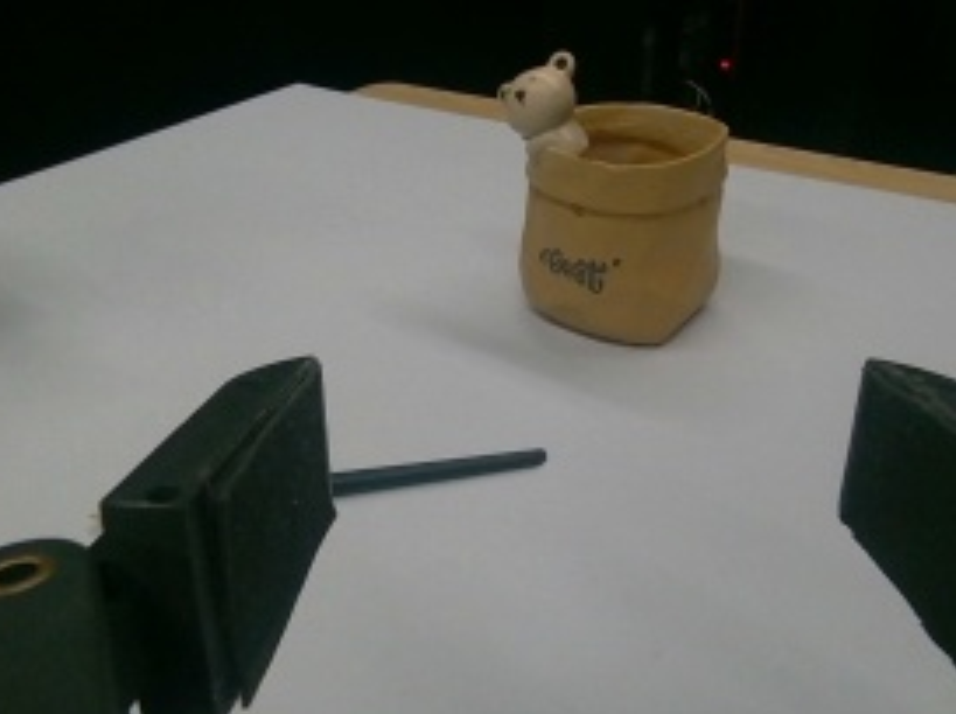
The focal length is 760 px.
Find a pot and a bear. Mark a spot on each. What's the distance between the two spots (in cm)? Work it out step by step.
Pot: pixel (625, 225), depth: about 28.1 cm
Bear: pixel (541, 103), depth: about 27.9 cm
Offset in the image plane: about 5.4 cm
Depth offset = 28.1 - 27.9 = 0.2 cm
Total distance = sqrt(offset in the image plane^2 + depth offset^2) = sqrt(5.4^2 + 0.2^2) = 5.4 cm
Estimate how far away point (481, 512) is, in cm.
24.6
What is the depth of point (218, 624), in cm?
7.1
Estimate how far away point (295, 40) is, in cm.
103.5
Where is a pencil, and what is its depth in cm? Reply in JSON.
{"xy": [435, 474], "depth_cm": 25.7}
